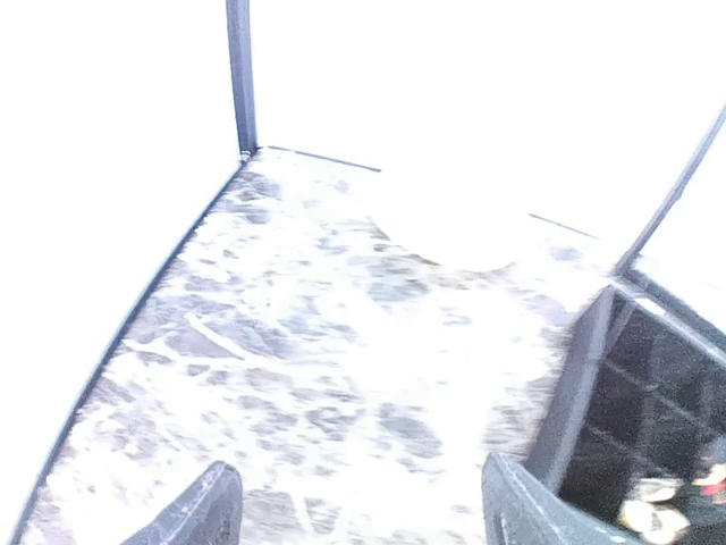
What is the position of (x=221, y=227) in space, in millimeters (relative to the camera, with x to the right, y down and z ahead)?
(-158, -55, 447)

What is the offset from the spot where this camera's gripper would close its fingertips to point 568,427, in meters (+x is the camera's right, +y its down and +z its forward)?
(0.164, 0.064, 0.160)

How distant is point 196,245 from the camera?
0.426 metres

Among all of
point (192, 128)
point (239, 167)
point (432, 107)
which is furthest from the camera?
point (239, 167)

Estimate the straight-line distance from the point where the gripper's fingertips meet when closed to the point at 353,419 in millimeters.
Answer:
239

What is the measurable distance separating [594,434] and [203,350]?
351 mm

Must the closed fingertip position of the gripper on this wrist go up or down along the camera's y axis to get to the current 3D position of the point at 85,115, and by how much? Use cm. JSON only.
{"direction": "up", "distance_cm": 19.2}

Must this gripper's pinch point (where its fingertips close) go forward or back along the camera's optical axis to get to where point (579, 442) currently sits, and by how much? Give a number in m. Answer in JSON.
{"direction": "forward", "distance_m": 0.157}

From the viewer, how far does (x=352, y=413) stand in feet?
1.062

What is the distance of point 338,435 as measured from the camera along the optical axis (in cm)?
31.1

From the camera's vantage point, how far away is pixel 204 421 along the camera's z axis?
30.5 cm

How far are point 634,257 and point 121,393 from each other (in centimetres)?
54.2

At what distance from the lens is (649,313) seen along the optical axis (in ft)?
1.001

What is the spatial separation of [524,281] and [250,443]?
34.9 centimetres

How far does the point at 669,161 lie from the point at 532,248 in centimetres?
24.4

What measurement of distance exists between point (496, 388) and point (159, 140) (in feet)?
1.447

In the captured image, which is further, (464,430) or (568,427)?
(464,430)

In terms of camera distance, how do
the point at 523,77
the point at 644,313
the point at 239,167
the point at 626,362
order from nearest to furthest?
the point at 644,313 < the point at 626,362 < the point at 523,77 < the point at 239,167

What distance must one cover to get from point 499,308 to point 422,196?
17.8 cm

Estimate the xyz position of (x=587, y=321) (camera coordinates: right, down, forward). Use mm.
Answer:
(244, 50, 355)

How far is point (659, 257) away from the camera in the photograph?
1.131 ft

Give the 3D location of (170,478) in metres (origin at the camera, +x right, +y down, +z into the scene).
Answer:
(-0.152, 0.170, 0.269)

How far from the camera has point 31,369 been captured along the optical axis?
0.259 m

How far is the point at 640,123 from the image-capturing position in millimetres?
378

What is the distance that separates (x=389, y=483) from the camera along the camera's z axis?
287 mm

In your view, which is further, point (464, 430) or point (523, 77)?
point (523, 77)
